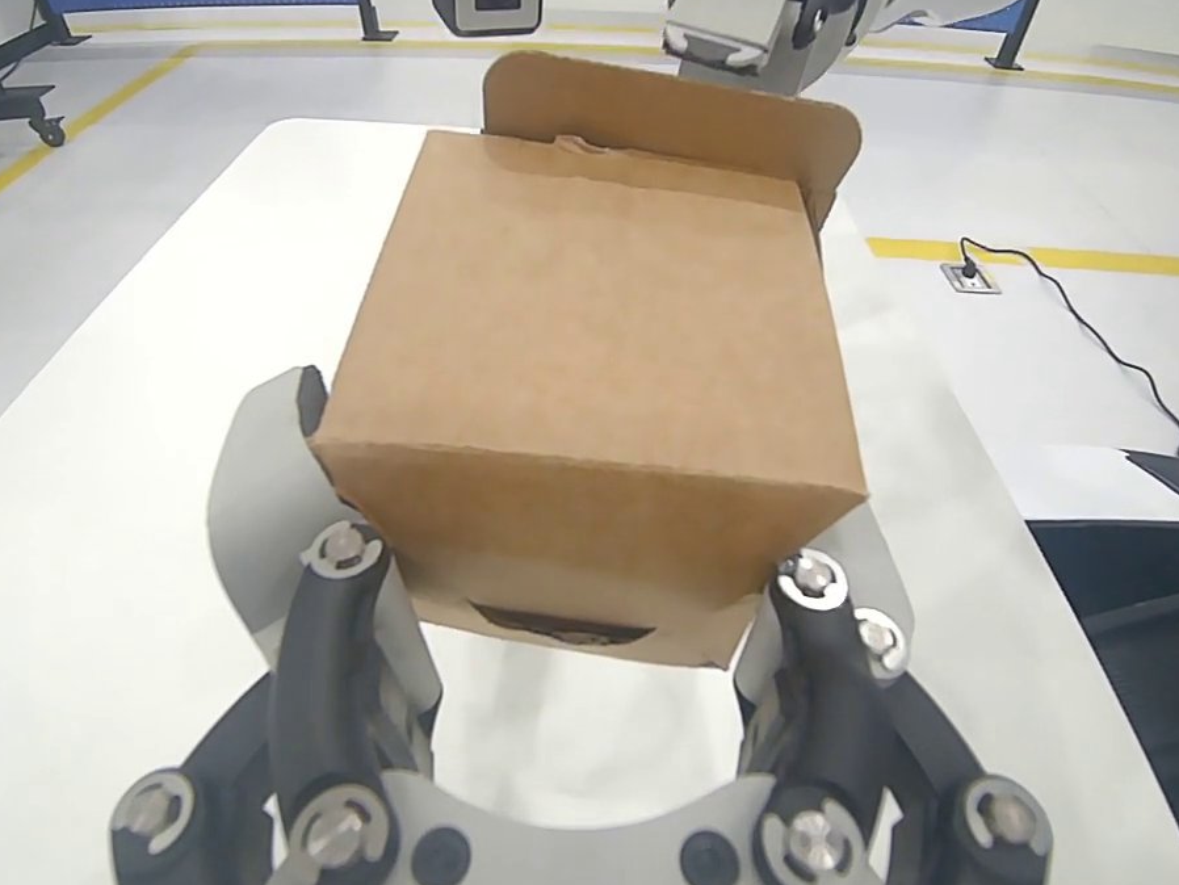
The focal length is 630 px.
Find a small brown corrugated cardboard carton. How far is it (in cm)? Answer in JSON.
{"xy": [591, 405], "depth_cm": 8.8}
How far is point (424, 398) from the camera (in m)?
0.087
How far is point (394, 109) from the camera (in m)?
2.248
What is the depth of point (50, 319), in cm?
140.1
